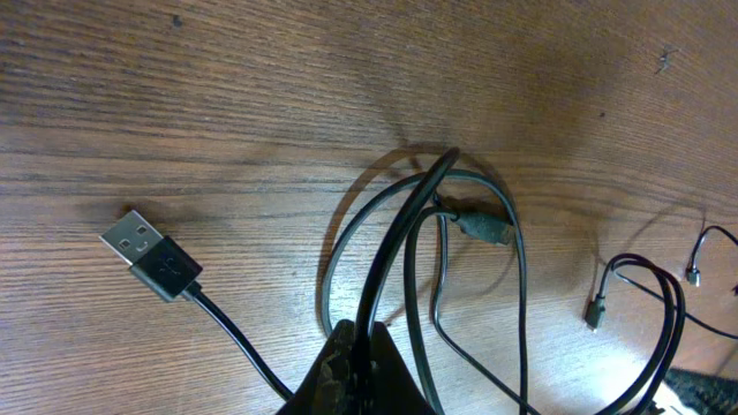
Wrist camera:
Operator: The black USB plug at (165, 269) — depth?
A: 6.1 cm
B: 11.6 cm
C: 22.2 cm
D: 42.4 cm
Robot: B
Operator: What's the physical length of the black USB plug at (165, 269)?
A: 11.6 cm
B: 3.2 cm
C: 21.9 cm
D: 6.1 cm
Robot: B
